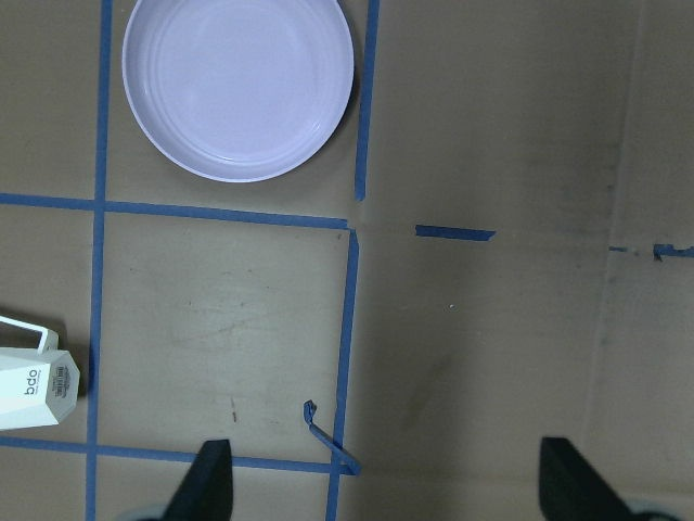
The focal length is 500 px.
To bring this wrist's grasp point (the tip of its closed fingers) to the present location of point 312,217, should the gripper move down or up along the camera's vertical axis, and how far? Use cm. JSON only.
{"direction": "up", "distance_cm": 9.8}

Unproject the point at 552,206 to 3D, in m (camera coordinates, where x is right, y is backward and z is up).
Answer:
(0.186, -0.465, 0.049)

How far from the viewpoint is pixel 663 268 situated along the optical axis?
470 millimetres

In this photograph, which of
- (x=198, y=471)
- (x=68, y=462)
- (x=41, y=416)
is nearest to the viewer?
(x=198, y=471)

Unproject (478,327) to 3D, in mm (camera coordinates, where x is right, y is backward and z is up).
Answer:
(121, -477, -64)

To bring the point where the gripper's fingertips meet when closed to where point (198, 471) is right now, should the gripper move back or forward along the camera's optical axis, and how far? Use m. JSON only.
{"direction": "back", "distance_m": 0.037}

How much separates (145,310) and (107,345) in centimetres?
5.1

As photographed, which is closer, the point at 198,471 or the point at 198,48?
the point at 198,471

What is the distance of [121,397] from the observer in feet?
1.599

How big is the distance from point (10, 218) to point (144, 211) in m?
0.128

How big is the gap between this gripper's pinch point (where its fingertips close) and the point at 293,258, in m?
0.324

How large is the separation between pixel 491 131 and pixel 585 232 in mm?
128

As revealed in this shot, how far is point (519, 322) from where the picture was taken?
0.476 metres

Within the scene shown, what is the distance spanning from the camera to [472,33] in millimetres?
449

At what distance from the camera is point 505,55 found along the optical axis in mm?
451

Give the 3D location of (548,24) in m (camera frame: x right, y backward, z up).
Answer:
(0.176, -0.448, 0.211)

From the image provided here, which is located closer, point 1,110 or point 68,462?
point 1,110

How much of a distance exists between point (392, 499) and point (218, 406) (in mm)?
194

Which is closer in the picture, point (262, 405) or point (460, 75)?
point (460, 75)

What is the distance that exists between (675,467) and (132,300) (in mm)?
552

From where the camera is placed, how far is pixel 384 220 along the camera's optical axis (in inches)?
18.40

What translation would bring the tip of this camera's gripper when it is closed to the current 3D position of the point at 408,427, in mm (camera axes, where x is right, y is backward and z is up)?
(43, -327, -104)

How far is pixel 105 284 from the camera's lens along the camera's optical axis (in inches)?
18.73

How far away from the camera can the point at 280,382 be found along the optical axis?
1.589ft

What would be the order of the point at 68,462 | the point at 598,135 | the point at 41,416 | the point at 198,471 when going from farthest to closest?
the point at 68,462 → the point at 598,135 → the point at 41,416 → the point at 198,471

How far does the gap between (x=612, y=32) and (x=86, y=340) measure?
1.855ft

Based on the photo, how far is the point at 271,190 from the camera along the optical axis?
1.526ft
